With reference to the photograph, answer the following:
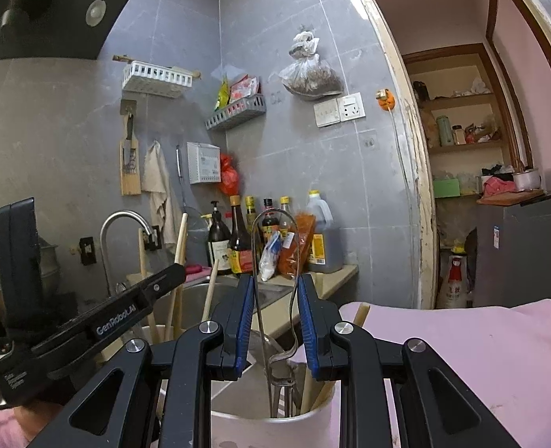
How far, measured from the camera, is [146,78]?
2.030ft

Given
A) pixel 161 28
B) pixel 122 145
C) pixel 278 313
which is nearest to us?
pixel 278 313

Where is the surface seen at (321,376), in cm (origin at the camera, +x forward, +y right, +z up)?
(6.9, 1.6, -5.1)

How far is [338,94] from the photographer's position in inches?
27.37

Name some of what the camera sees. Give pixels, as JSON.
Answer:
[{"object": "white holder cup", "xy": [275, 434]}]

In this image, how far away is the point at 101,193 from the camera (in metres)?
0.61

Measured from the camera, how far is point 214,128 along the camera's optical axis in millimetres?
948

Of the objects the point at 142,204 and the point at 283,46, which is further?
the point at 283,46

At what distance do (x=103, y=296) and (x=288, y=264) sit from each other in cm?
59.6

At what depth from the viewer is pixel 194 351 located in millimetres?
67

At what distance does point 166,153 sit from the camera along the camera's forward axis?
0.80m

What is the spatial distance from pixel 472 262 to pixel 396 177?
115.5 centimetres

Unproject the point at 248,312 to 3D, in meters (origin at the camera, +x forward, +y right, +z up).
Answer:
(0.096, -0.011, -0.036)

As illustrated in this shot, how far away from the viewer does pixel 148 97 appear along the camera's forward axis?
0.73 m

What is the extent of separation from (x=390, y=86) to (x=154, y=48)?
2.998 feet

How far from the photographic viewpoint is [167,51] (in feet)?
2.53

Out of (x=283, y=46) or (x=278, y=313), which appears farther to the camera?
(x=283, y=46)

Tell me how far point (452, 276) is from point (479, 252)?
31.2 cm
